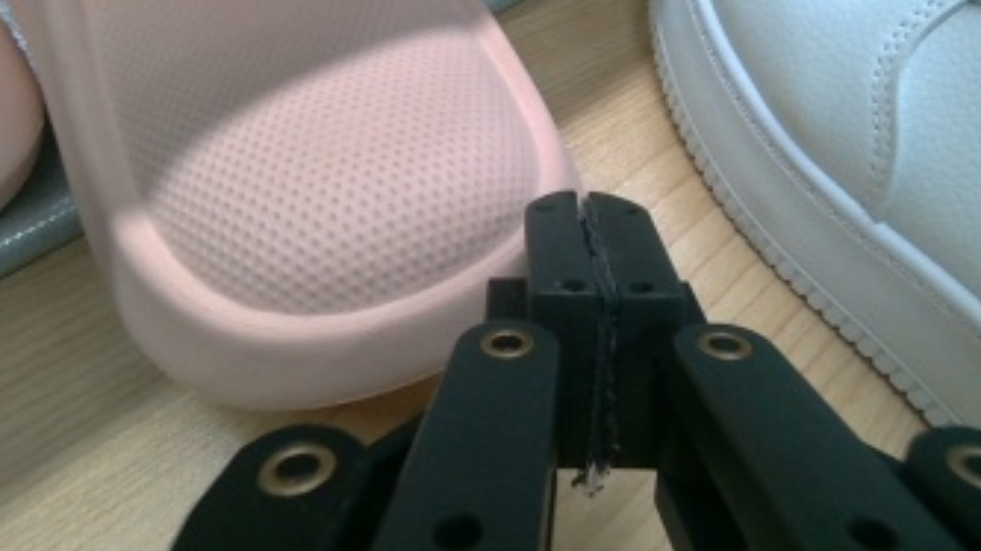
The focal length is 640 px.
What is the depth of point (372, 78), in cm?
10.5
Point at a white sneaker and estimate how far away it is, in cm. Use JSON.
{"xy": [908, 48], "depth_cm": 12.9}
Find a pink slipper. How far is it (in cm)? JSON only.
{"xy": [307, 131], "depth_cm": 9.7}
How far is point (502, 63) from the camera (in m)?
0.11
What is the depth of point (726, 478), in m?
0.06
